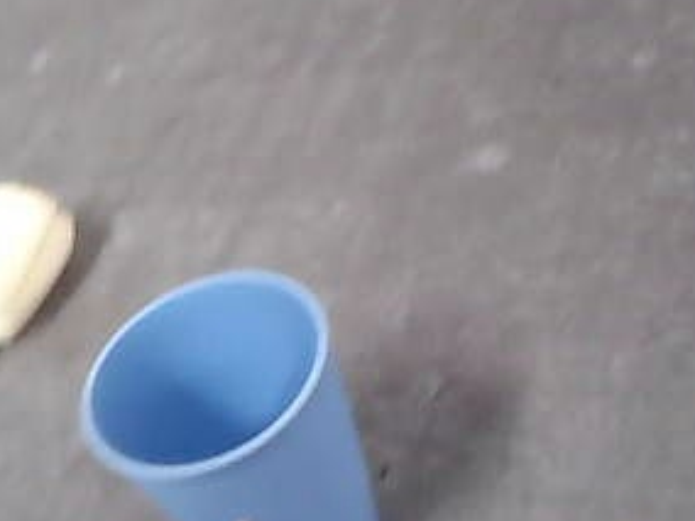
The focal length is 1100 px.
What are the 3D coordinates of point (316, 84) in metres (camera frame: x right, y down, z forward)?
(-0.017, -0.096, 0.618)

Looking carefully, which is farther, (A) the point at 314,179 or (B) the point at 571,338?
(A) the point at 314,179

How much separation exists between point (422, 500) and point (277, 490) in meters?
0.10

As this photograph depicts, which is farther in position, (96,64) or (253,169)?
(96,64)

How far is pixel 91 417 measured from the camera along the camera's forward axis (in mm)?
334

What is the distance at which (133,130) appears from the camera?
647mm

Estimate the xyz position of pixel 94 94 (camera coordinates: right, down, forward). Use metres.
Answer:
(-0.158, -0.104, 0.690)

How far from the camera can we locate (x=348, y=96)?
60.1 cm

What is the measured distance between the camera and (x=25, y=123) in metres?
0.69

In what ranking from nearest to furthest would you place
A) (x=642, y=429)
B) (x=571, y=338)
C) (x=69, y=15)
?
(x=642, y=429), (x=571, y=338), (x=69, y=15)

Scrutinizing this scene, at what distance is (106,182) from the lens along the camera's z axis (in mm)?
619

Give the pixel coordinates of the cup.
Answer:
(236, 426)

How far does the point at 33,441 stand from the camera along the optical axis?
1.617 feet

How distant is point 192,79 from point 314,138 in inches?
4.64

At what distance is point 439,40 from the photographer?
60.9 centimetres

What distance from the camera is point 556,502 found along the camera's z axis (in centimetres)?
39.1

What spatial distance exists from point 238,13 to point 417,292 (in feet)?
0.95
